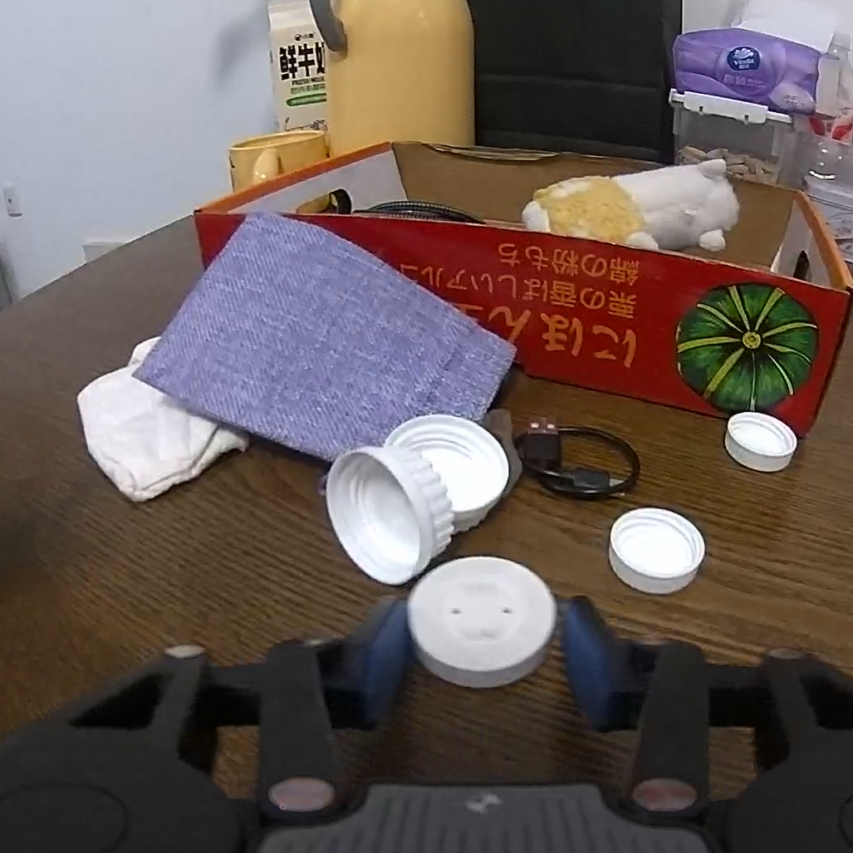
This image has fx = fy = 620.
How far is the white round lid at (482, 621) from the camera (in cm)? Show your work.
Real size ≈ 3.4 cm
Edge pixels: (482, 556), (482, 687)
Size in pixels = 687 - 556 = 131 px
Distance from the camera = focal length · real size / size in pixels = 620 · 3.4 / 131 = 16.1 cm
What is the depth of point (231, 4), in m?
0.689
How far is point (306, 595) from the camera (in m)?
0.181
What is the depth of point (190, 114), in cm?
83.3
